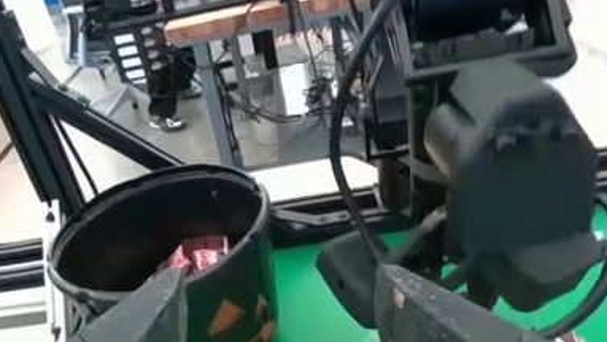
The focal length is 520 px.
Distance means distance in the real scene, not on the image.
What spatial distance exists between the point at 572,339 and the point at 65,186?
1.503 feet

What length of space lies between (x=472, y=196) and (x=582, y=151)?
4.6 centimetres

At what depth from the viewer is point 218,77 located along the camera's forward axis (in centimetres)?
182.6

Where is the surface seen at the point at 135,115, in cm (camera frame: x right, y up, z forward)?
(-109.8, 36.5, 332.0)

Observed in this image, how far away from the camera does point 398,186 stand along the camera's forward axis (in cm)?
55.0

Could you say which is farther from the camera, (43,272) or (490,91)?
(43,272)

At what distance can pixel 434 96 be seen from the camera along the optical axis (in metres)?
0.286

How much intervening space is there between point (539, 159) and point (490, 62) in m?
0.057

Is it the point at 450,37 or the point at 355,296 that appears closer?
the point at 450,37

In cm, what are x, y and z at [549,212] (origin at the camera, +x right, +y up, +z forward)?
(10.6, -1.9, 24.5)

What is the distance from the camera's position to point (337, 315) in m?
0.466

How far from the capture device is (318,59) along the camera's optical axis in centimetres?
319.9

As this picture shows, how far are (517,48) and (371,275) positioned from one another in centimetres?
14.8

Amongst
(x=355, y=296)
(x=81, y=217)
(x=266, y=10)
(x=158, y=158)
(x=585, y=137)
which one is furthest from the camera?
(x=266, y=10)

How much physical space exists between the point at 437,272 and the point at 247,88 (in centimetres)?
269.7

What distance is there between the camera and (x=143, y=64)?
183.6cm

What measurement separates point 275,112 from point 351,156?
2.043m

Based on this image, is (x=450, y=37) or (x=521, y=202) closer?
(x=521, y=202)

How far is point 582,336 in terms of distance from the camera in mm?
413

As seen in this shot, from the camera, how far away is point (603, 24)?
3.403 metres

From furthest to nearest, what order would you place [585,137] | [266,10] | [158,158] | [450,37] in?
[266,10] > [158,158] > [450,37] > [585,137]

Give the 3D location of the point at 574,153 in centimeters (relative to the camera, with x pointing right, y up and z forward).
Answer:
(11.1, 0.7, 23.5)

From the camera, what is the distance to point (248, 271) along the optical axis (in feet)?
1.156
